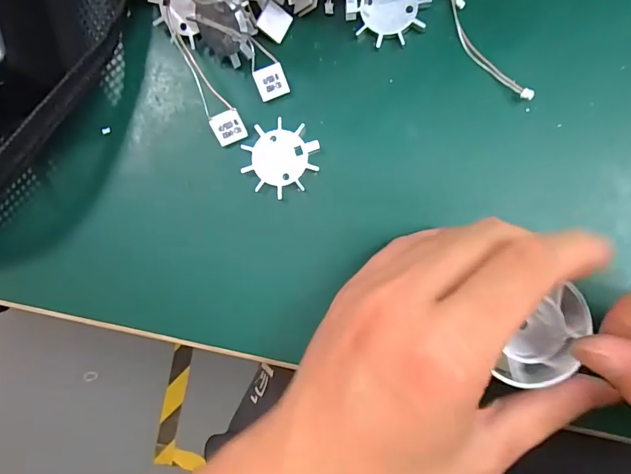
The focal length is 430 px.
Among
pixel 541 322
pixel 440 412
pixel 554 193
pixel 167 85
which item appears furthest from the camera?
pixel 167 85

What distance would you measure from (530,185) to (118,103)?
0.736ft

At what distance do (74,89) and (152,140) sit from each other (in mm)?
43

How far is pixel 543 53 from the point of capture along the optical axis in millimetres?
215

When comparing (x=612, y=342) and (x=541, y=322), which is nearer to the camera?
(x=612, y=342)

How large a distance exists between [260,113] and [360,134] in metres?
0.054

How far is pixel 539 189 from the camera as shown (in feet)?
0.699

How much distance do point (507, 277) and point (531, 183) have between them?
0.318 feet

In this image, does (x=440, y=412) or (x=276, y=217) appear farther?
(x=276, y=217)

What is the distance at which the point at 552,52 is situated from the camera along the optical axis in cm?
21.5

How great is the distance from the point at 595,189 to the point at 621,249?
1.24 inches

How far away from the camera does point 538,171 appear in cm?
21.4

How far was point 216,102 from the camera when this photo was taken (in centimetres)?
21.6

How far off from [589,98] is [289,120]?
5.96 inches

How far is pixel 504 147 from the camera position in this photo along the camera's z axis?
0.217 m

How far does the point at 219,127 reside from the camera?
8.64 inches

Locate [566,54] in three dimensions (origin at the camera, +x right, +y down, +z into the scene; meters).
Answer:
(0.127, -0.092, 0.215)

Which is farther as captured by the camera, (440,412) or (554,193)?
(554,193)

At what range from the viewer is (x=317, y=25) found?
227mm

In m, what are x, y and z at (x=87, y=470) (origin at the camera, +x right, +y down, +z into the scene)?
(-0.236, 0.242, 0.442)

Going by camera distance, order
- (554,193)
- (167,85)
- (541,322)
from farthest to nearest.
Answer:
1. (167,85)
2. (554,193)
3. (541,322)

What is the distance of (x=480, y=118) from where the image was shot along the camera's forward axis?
219mm

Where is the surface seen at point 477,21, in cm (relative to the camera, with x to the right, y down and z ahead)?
(8.3, -11.0, 21.8)
